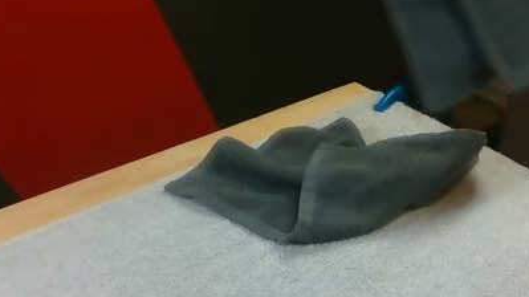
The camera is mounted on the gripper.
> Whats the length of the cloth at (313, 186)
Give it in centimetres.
24.7
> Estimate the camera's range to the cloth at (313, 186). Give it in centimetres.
67.7
